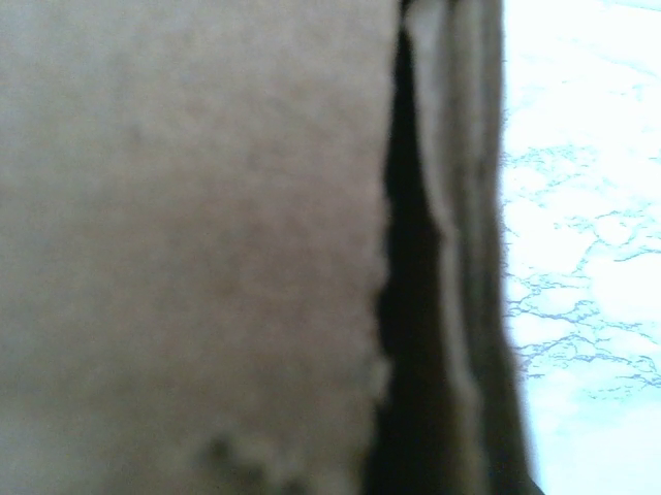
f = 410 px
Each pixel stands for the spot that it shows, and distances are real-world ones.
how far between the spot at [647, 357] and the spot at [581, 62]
around 18.1 cm
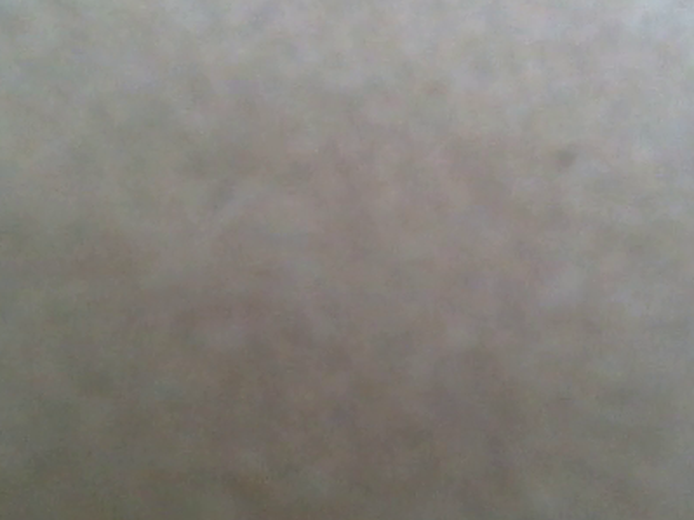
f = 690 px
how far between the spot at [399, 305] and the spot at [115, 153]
around 9.5 cm
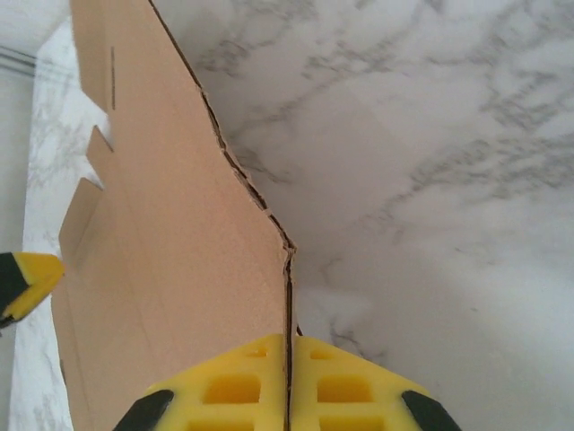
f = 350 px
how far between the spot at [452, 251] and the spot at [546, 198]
around 3.5 cm
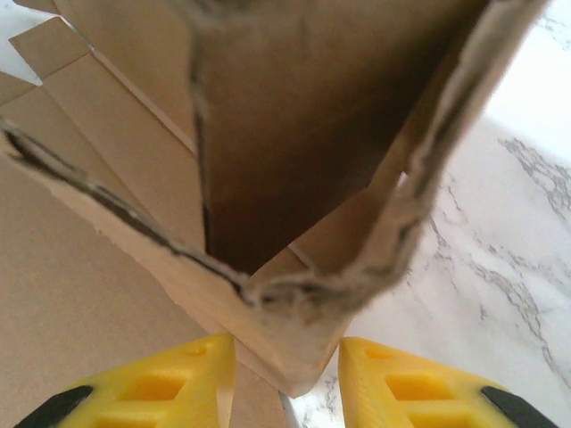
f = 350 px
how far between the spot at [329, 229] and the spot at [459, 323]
around 8.0 cm
